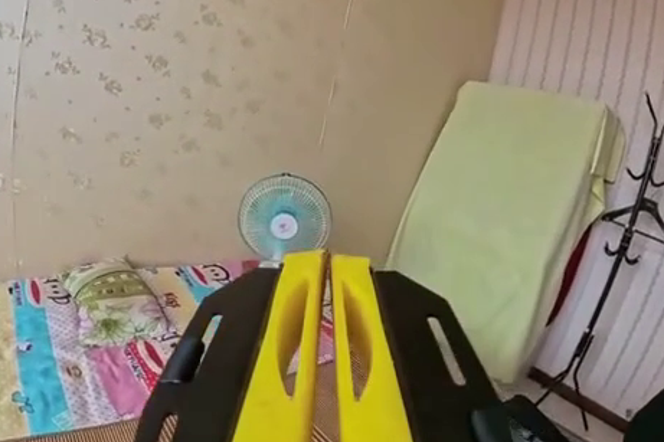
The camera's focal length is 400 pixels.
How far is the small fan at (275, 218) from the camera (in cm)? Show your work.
Actual span ~ 41.3 cm
Opposite edges: (241, 230), (326, 202)
Span in pixels = sqrt((326 - 241)**2 + (230 - 202)**2) = 89 px
Depth = focal length * actual span / span in pixels = 400 * 41.3 / 89 = 185.6 cm
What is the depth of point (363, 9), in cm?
202.5
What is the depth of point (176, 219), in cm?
184.4
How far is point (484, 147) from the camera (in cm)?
256.6
